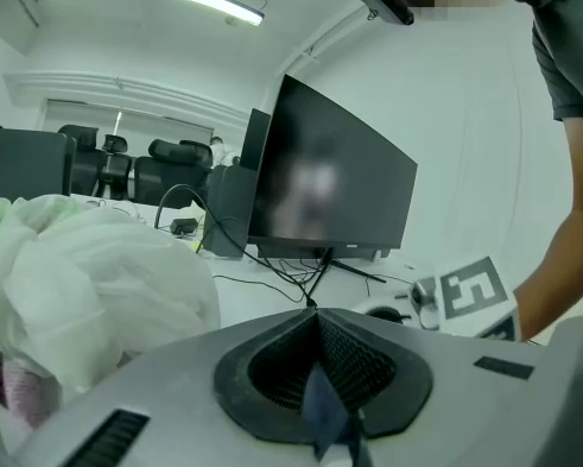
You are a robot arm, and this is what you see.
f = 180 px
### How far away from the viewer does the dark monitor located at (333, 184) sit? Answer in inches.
About 16.9 inches.

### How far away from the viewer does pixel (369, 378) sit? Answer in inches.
About 2.4 inches.

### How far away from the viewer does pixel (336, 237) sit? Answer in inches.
About 18.9 inches.

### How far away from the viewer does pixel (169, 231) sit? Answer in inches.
About 22.9 inches.

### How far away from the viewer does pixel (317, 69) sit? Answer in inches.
About 84.8 inches.

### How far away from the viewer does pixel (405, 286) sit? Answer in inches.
About 21.9 inches.

